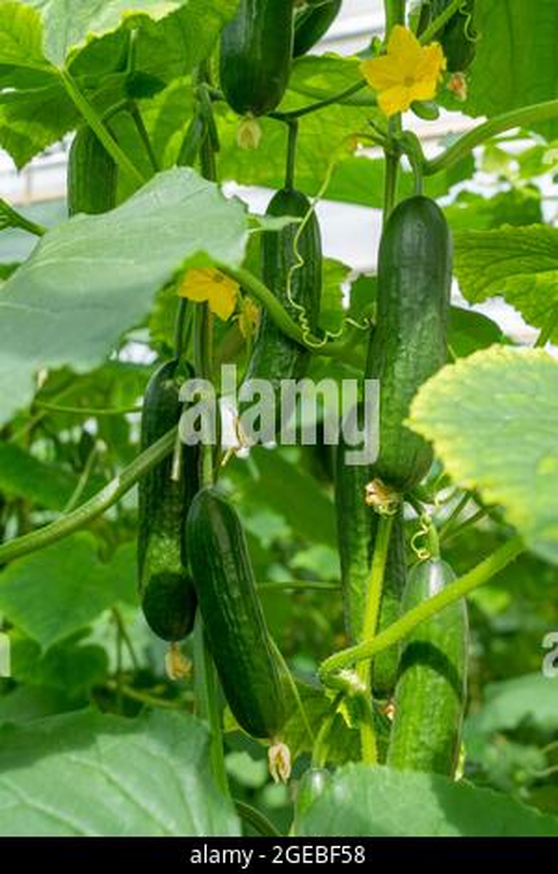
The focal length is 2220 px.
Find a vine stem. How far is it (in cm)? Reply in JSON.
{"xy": [425, 610], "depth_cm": 111.9}
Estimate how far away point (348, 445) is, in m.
1.238
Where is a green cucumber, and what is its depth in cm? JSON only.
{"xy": [408, 331], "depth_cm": 115.9}
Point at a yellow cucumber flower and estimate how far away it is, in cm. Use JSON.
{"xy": [404, 71], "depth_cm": 121.1}
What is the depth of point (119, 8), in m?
1.195
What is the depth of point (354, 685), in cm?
116.4
